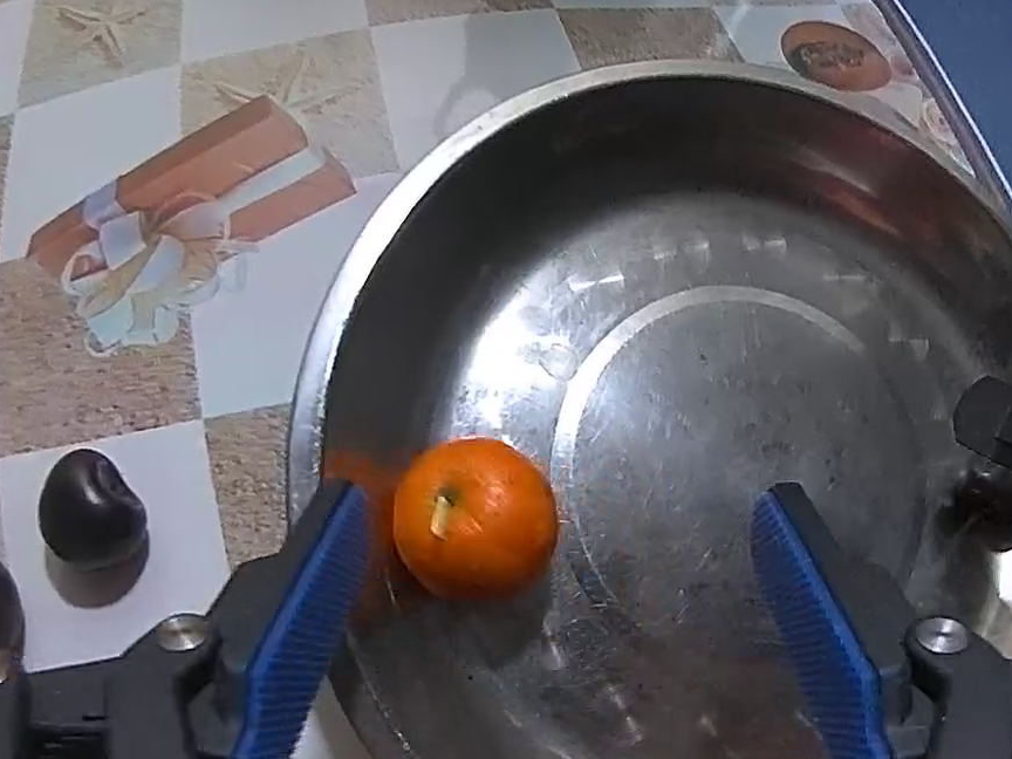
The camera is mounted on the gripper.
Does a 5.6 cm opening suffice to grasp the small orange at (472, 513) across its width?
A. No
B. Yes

B

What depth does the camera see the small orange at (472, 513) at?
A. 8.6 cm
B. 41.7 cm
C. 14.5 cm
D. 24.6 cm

C

